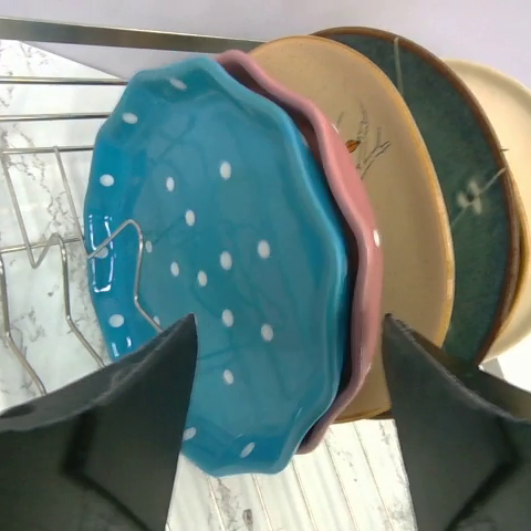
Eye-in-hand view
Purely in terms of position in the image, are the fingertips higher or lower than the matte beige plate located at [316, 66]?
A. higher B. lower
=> B
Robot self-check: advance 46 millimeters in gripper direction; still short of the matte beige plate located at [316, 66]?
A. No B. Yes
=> B
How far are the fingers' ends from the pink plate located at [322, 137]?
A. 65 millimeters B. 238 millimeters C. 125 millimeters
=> A
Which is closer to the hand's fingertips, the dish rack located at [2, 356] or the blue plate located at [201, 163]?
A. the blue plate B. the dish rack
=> A
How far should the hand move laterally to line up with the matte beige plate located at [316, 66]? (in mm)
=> right 13 millimeters
